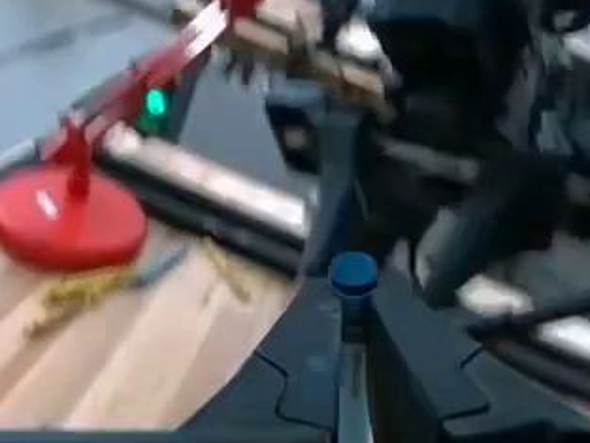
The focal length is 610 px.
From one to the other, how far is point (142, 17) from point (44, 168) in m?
4.139

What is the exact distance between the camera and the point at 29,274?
0.525 meters

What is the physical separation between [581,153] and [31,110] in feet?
9.050

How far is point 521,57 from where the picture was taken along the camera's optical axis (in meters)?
0.268

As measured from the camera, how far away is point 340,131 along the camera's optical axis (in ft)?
0.924

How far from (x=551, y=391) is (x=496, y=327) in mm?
92

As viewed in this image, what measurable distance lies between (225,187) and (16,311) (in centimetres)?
33.3

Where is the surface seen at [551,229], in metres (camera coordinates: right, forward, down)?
(0.109, 0.260, 0.003)

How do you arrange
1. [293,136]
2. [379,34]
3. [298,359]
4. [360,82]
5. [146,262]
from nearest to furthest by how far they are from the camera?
[298,359] → [379,34] → [293,136] → [146,262] → [360,82]

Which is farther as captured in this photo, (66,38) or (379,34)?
(66,38)

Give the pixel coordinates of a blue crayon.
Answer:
(347, 406)

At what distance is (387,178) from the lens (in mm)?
291

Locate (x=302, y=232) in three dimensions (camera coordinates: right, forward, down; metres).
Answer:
(0.009, 0.731, 0.013)

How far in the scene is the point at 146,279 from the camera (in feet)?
1.887

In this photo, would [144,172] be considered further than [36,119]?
No

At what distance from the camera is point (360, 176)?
28.8cm

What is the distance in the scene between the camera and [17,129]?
246.5 cm

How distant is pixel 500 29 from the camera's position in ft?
0.806
